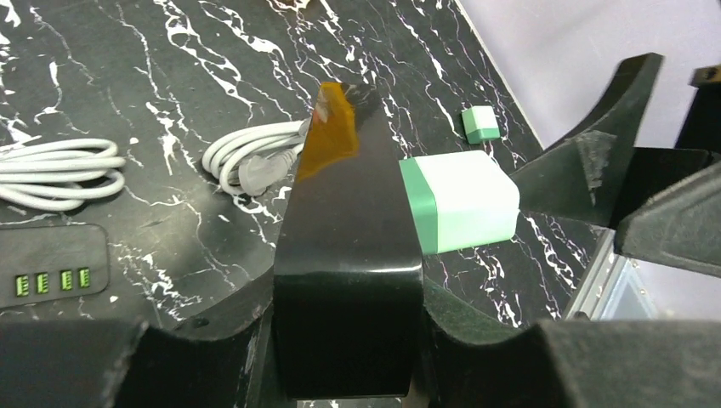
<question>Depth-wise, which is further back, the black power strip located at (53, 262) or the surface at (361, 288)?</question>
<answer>The black power strip located at (53, 262).</answer>
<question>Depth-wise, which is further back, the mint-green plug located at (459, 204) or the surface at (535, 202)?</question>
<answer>The surface at (535, 202).</answer>
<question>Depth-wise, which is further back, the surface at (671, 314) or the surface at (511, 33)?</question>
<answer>The surface at (671, 314).</answer>
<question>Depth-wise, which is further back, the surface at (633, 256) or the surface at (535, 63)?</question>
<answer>The surface at (535, 63).</answer>
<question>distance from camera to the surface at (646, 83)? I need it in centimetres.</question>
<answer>20.2 cm.</answer>
